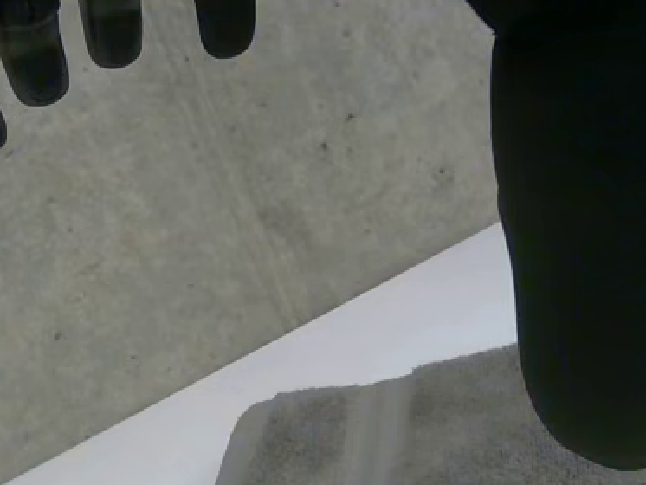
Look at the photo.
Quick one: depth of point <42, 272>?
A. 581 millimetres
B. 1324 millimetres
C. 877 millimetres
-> A
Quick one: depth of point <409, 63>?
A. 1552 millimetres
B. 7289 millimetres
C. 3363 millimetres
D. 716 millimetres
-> D
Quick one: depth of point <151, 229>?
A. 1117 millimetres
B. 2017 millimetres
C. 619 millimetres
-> C
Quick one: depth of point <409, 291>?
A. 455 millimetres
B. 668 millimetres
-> B
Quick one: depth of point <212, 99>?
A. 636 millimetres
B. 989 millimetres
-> A
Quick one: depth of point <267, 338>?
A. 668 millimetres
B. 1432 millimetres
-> A
